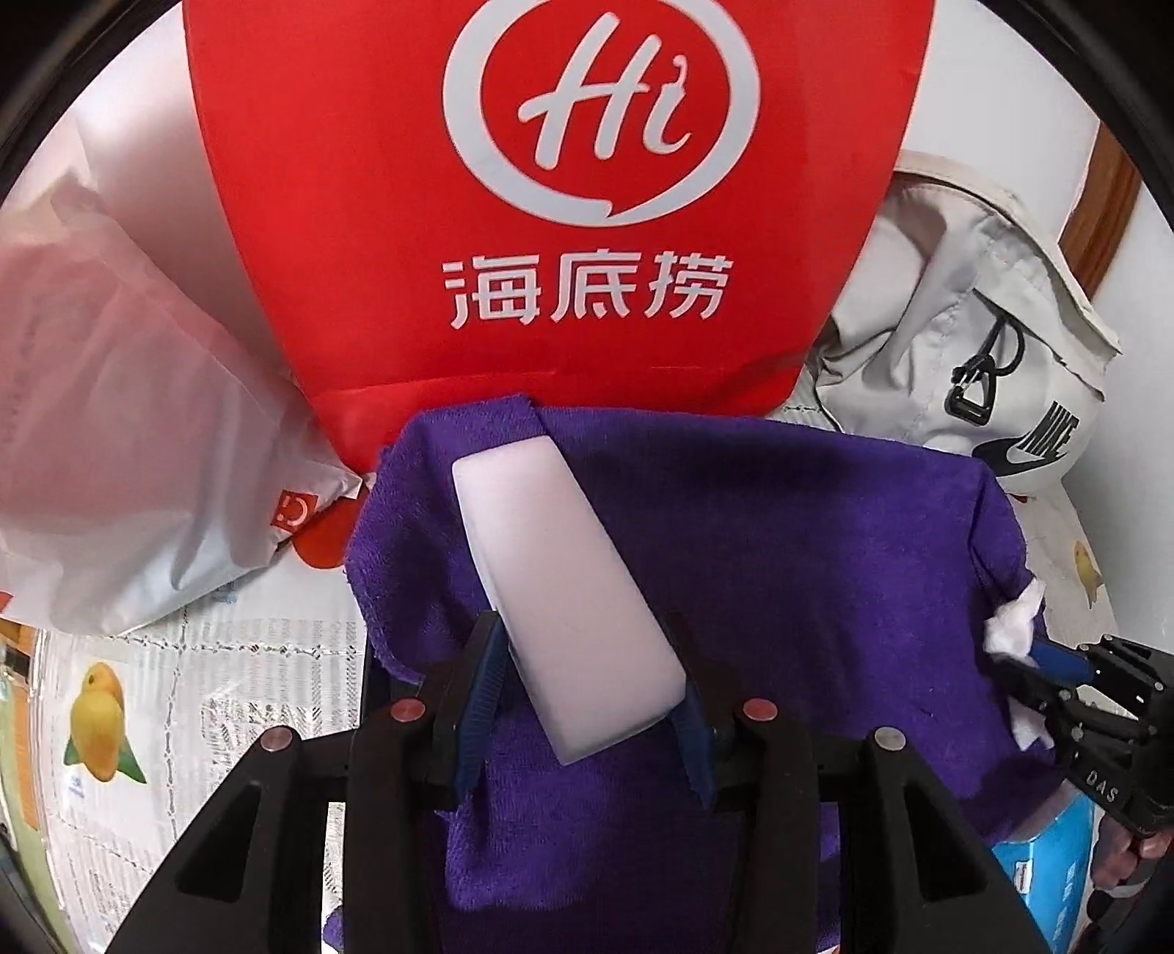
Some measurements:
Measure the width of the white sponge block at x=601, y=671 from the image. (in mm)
30

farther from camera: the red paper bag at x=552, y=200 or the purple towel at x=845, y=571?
purple towel

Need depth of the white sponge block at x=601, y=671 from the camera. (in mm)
92

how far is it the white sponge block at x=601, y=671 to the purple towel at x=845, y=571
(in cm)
15.5

